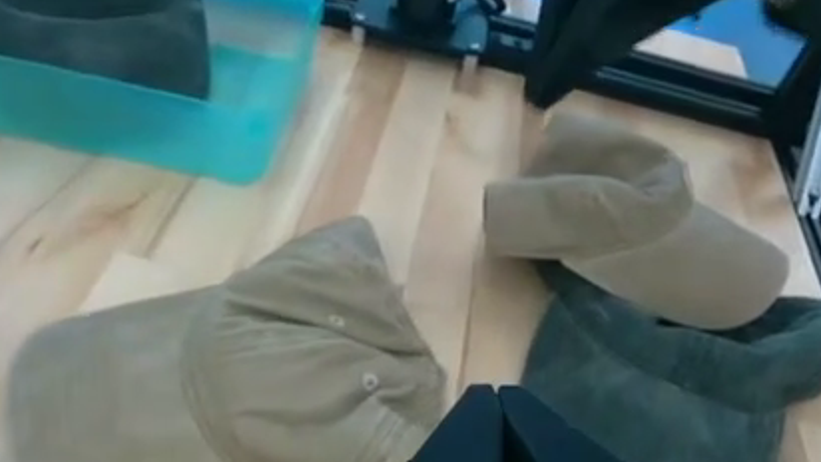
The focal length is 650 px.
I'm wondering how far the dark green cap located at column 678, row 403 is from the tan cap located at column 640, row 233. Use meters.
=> 0.109 m
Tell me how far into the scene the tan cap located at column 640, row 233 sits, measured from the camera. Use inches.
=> 15.7 in
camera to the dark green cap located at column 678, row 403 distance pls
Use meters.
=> 0.351 m
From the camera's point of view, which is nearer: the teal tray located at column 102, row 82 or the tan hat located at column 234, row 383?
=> the tan hat
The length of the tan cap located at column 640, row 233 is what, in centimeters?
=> 18.7 cm
